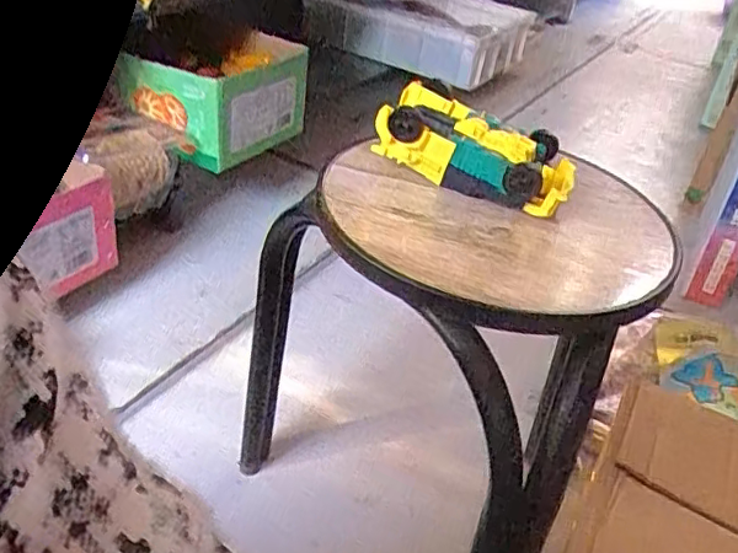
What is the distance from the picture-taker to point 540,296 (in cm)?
44.8

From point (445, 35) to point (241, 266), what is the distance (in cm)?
87.6

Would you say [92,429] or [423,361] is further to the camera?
[423,361]

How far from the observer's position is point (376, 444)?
0.910 m

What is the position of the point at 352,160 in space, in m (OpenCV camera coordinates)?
(-0.014, -0.097, 0.571)

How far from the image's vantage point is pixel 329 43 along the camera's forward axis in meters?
1.999

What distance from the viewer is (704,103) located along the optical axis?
1829mm

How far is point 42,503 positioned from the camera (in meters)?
0.242

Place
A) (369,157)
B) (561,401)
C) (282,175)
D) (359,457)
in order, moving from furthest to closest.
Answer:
(282,175) > (359,457) > (369,157) > (561,401)

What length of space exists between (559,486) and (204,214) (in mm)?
914

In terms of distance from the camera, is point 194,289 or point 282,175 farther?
point 282,175

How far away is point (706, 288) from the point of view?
1226 mm

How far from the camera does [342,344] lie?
109.3cm

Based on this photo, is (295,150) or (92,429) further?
(295,150)

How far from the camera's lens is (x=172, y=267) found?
1157 millimetres

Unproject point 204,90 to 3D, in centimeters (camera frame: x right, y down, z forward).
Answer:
(-26.4, -29.9, 110.1)

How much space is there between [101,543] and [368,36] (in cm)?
170.9

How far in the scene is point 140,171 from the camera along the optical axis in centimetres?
109.8

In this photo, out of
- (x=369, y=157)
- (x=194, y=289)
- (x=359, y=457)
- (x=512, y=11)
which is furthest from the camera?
(x=512, y=11)

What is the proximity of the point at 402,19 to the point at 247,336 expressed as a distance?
3.380ft

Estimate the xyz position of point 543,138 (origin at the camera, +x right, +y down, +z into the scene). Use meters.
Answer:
(0.147, -0.117, 0.578)

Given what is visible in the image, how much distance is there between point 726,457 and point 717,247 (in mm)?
652

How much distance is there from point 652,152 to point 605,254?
4.954ft
